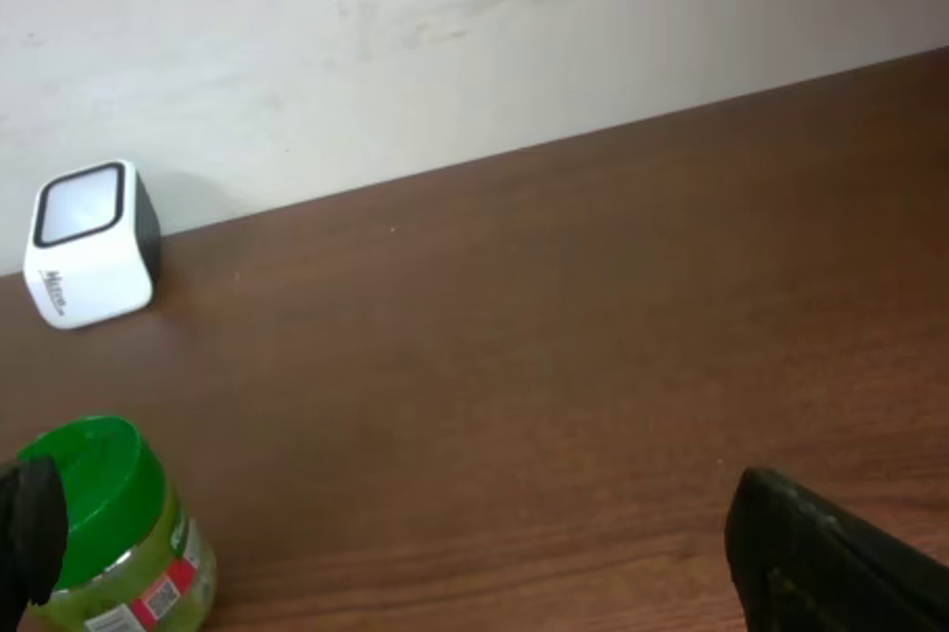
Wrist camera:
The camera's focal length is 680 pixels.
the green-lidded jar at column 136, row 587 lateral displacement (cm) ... 8 to the left
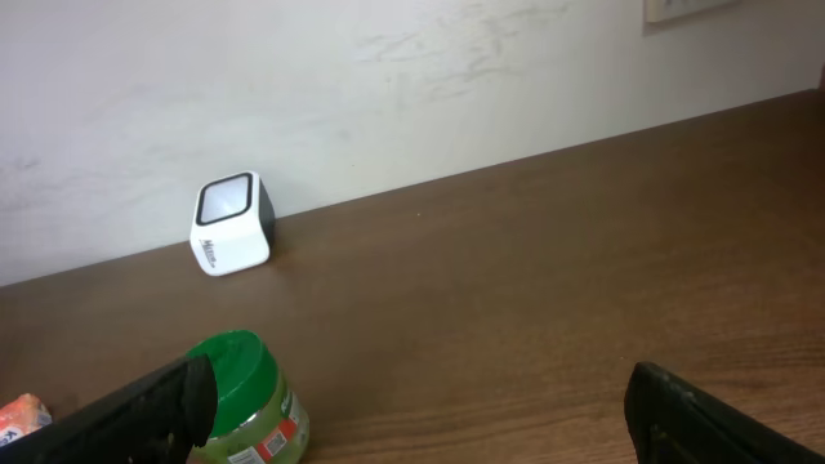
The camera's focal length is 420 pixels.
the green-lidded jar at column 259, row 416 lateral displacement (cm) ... 8 to the left
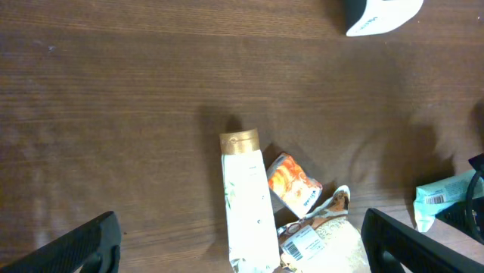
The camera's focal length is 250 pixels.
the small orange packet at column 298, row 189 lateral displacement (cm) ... 7 to the right
